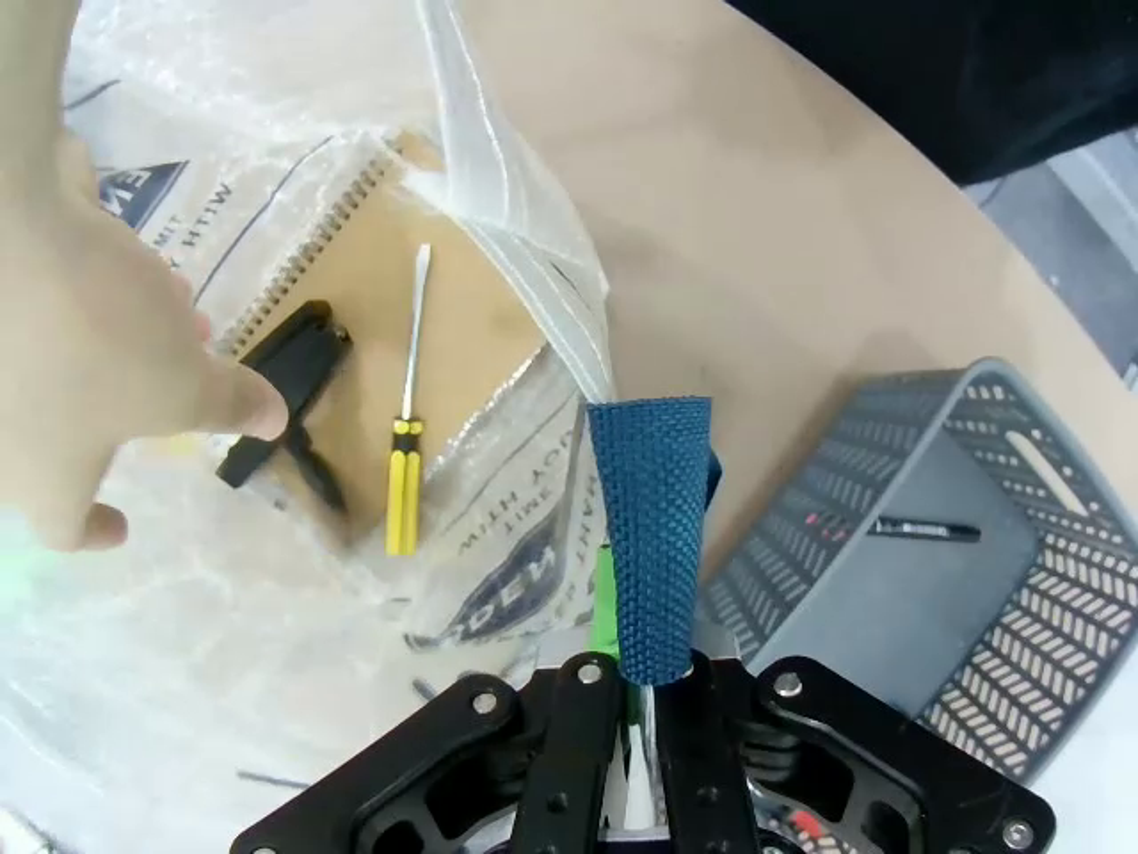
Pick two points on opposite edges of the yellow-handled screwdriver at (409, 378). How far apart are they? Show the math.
Real size ≈ 17.6 cm
Opposite edges: (401, 554), (416, 252)
Size in the image = √((416 − 401)² + (554 − 252)²) = 302 px
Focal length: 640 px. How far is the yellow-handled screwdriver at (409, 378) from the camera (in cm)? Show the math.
Distance = focal length × real size / size in the image = 640 × 17.6 / 302 = 37.3 cm
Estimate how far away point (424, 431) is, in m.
0.373
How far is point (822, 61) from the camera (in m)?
0.368
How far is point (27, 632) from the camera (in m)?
0.392
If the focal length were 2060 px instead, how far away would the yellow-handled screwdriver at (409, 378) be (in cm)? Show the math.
Distance = focal length × real size / size in the image = 2060 × 17.6 / 302 = 120.1 cm
